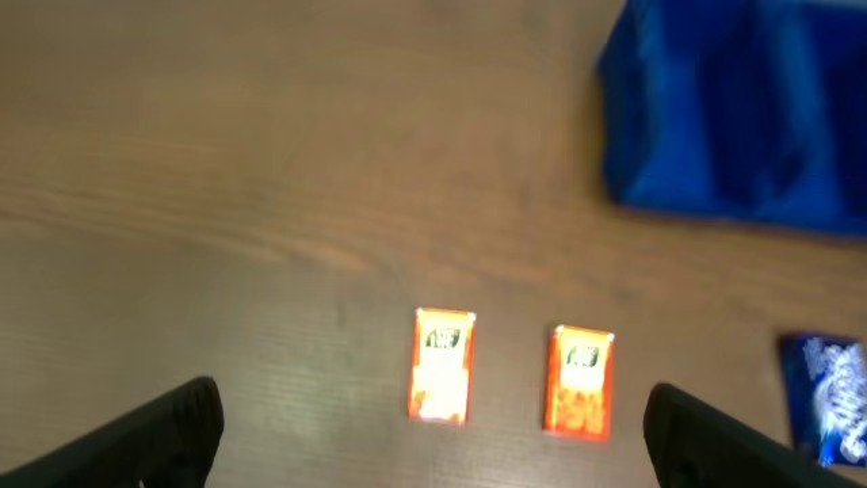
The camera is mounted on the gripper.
If paper is unrolled rightward across the image from beyond both, which of the blue candy at x=822, y=358 or the orange mint pack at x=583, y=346 vanishes under it first?
=> the orange mint pack
For a narrow frame that holds only half the photo, right or left, which half should go in so the orange mint pack is included?
=> right
To push the blue candy at x=822, y=358 away from the gripper, which side of it should your hand go on, left or right, as seen from the camera?
=> left
